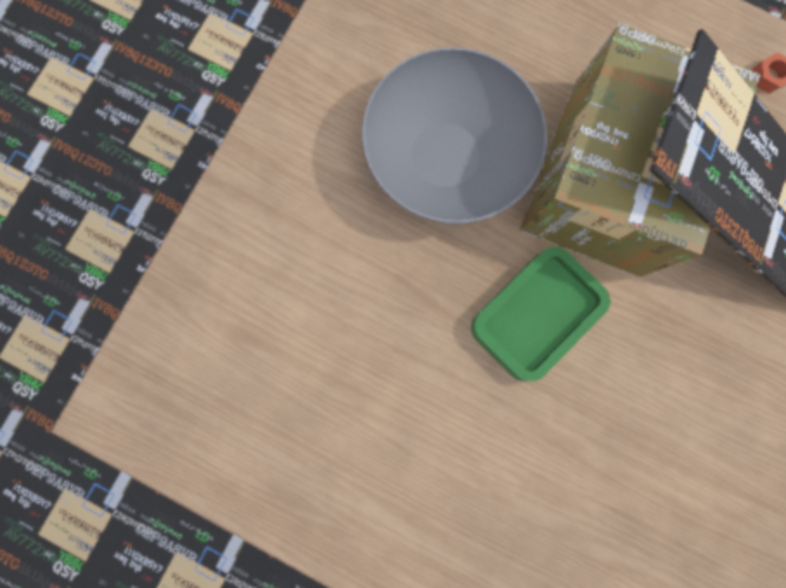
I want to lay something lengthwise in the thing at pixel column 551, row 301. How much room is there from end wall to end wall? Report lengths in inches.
3.2

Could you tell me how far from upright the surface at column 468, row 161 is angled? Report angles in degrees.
89

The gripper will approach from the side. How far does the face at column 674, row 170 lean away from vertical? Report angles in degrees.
56

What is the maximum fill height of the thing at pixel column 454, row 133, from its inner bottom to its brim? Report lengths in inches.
1.7

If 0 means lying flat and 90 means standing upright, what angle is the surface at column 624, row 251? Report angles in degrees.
90

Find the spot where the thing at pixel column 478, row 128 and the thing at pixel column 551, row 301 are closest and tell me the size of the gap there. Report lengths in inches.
1.8

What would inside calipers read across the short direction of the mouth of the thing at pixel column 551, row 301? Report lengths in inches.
2.0

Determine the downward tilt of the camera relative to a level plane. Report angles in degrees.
81

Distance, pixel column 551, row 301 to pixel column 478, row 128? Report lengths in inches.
5.9

